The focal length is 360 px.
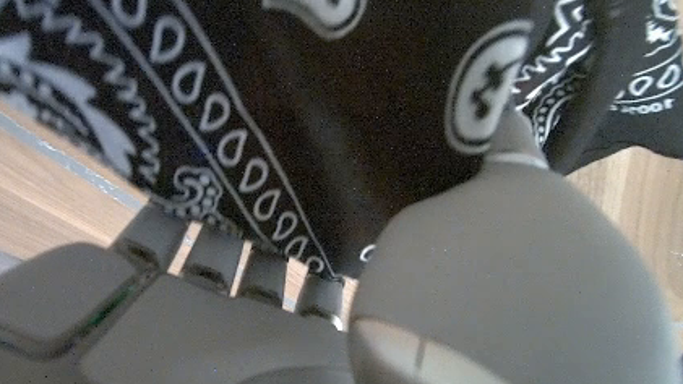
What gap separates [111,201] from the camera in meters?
0.24

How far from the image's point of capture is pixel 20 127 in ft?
0.63

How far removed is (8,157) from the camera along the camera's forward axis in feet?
0.69

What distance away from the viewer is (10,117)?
187 mm

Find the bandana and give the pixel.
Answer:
(262,72)
